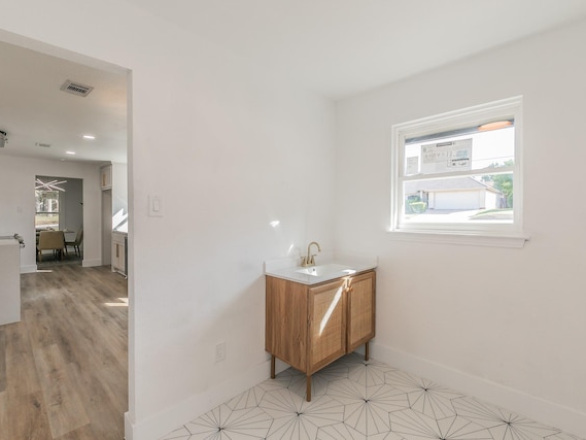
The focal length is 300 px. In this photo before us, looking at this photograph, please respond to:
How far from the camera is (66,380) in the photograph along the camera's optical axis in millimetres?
2336

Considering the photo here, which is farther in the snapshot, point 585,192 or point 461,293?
point 461,293

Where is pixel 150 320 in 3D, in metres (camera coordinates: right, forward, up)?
(-0.82, 1.72, -0.58)

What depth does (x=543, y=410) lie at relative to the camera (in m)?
1.88

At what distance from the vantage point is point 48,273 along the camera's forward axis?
6.24 meters

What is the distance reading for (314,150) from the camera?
2.80m

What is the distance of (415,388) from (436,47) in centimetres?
245

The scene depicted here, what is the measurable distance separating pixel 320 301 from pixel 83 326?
9.85 feet

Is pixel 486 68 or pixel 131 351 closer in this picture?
pixel 131 351

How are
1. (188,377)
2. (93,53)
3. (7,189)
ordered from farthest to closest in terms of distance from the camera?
1. (7,189)
2. (188,377)
3. (93,53)

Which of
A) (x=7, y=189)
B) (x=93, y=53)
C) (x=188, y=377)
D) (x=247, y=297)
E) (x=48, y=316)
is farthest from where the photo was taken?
(x=7, y=189)

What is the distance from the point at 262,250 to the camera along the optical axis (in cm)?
235

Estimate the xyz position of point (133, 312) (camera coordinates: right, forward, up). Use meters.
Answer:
(-0.89, 1.66, -0.52)

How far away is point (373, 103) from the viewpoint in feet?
8.94

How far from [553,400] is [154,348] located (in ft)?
8.05

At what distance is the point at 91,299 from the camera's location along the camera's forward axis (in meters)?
4.47

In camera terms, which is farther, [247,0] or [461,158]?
[461,158]

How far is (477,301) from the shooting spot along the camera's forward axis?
2.16 m

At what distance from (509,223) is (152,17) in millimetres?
2628

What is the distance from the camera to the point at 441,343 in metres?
2.33

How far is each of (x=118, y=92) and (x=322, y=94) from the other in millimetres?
1931

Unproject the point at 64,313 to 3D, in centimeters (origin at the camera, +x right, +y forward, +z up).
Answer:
(-297, 384, -122)

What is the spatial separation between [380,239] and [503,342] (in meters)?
1.12
